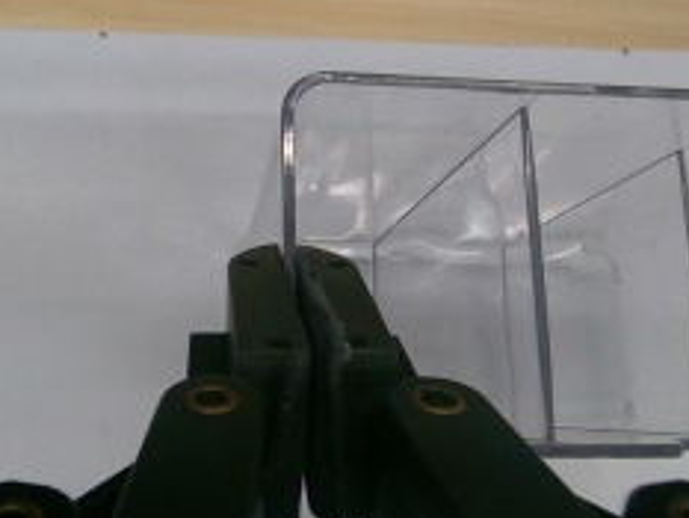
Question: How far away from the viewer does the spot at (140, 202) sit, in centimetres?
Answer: 20.0 centimetres

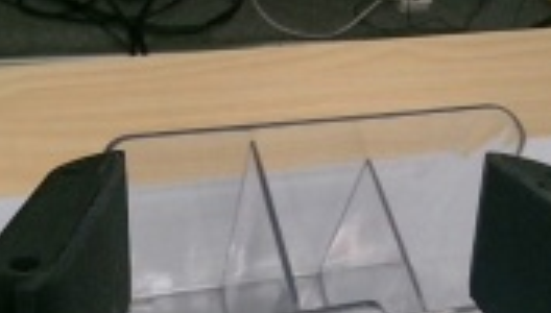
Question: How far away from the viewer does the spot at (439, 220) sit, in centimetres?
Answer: 24.0 centimetres

